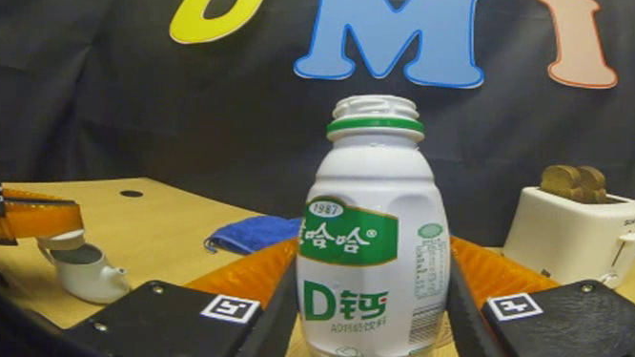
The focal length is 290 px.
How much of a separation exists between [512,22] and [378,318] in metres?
0.581

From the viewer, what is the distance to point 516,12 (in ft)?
1.170

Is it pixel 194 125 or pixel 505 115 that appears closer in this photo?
pixel 505 115

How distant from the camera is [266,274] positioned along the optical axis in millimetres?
111

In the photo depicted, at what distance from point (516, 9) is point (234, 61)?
1.992ft

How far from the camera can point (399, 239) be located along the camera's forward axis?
93 millimetres

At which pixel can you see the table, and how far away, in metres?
(161, 235), 0.403 metres

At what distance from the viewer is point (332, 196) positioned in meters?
0.100

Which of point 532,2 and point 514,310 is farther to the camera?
point 532,2

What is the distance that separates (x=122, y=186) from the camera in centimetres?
60.4

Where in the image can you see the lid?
(61, 241)

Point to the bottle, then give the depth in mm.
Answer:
[373,254], 92 mm

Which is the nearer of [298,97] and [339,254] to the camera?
[339,254]

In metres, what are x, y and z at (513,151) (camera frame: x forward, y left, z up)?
(0.417, -0.340, 0.044)

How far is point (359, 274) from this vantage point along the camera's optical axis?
0.303ft

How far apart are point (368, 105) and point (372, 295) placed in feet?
0.262

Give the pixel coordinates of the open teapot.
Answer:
(87, 271)

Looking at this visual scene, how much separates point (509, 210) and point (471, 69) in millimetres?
298

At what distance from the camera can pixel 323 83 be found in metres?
0.502

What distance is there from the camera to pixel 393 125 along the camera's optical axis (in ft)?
0.334

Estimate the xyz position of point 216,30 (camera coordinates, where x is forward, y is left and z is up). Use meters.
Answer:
(0.560, 0.251, 0.380)
